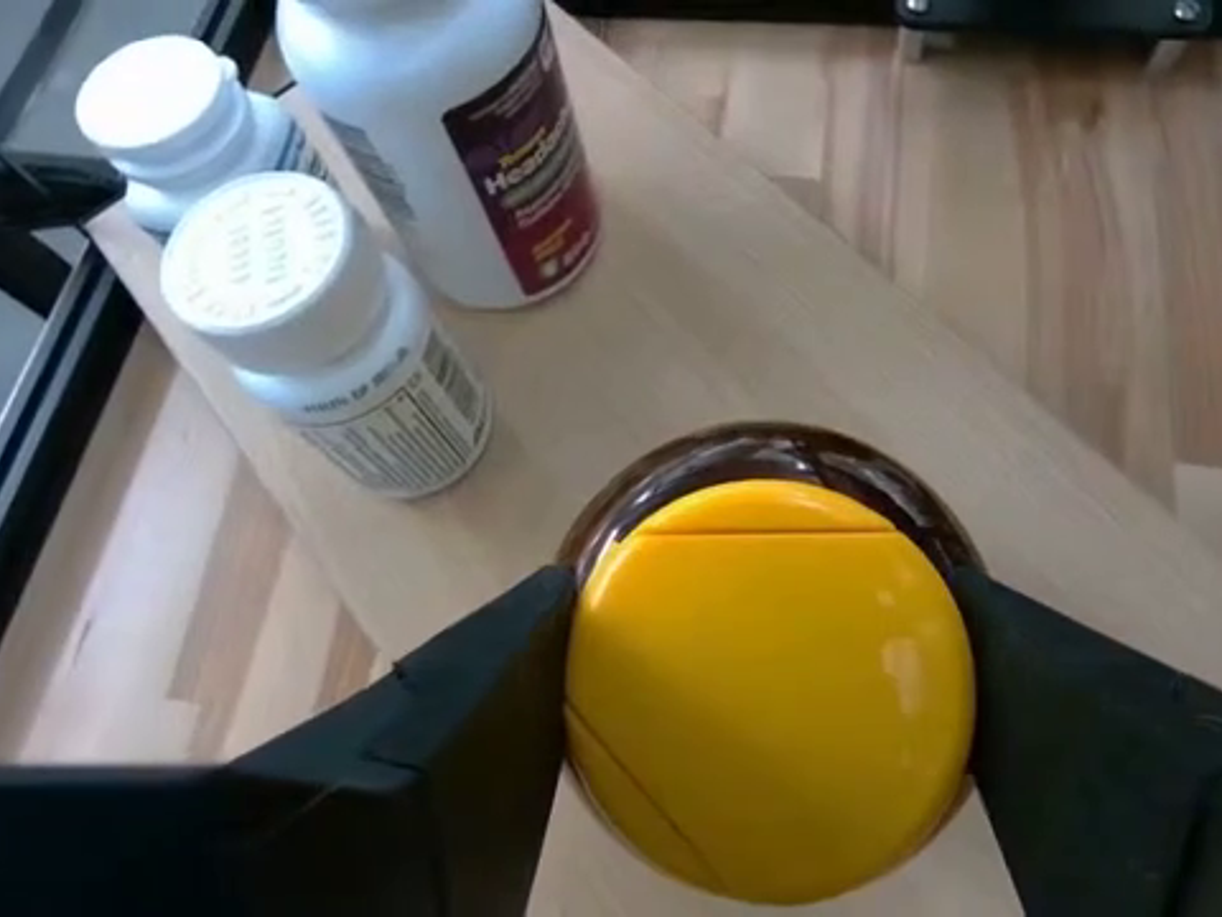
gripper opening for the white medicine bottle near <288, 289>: 4.7 centimeters.
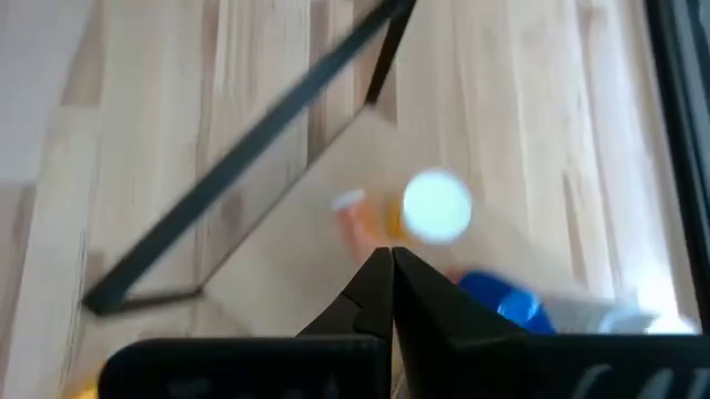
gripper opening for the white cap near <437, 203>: 4.7 centimeters.
